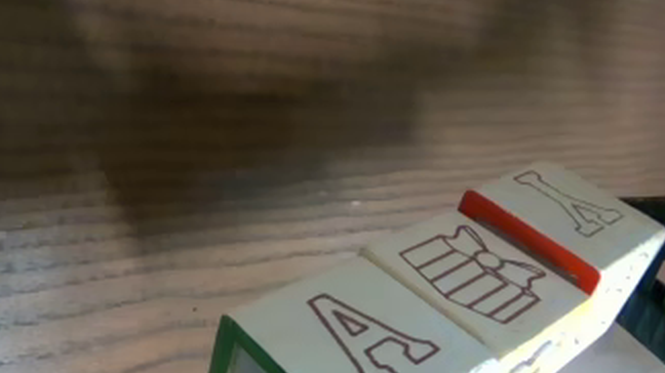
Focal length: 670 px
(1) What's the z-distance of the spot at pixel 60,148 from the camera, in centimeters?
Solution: I'd say 11.3 cm.
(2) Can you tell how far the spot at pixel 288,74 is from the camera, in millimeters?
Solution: It's roughly 148 mm from the lens.
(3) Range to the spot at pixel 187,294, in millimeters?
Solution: Its depth is about 143 mm.
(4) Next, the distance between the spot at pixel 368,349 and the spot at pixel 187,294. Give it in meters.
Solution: Around 0.060 m, point to point.
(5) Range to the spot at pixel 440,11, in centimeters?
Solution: Depth: 18.0 cm.
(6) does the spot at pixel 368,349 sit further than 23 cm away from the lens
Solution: No.
